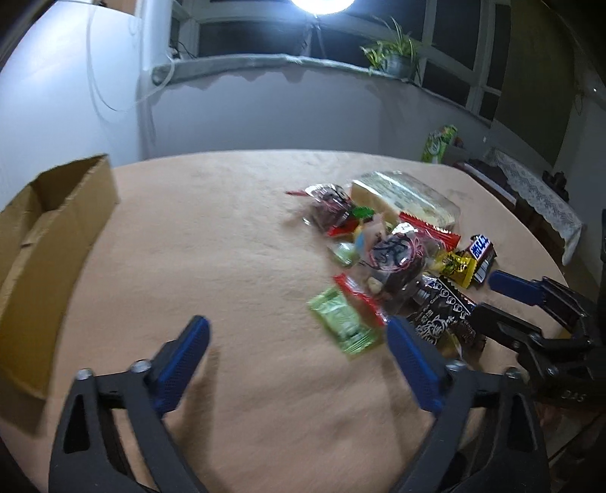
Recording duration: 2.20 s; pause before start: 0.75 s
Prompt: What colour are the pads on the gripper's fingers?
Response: The pads on the gripper's fingers are blue.

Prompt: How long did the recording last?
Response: 2.20 s

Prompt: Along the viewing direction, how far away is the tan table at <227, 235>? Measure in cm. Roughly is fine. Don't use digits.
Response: nineteen centimetres

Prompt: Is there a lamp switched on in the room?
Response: Yes, a bright lamp is on at the top of the view.

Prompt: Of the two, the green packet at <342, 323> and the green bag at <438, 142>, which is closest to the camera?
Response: the green packet

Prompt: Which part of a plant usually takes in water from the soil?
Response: The roots

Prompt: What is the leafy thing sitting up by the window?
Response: A potted plant

